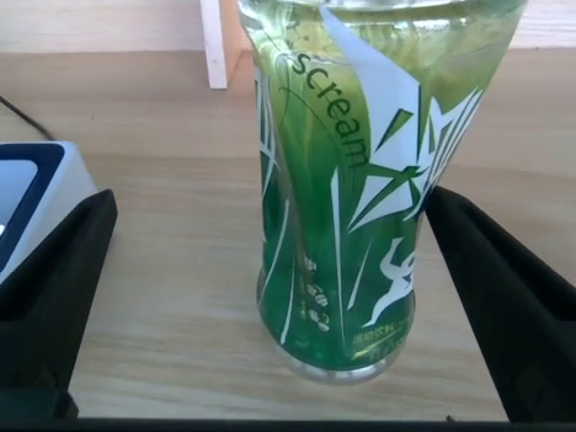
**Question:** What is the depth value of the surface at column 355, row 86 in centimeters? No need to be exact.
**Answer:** Somewhere near 9 centimeters.

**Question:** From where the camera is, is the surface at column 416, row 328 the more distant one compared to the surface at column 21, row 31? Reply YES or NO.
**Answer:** NO

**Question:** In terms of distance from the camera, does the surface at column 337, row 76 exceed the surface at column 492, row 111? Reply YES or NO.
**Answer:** NO

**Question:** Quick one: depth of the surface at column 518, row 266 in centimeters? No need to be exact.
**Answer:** Roughly 9 centimeters.

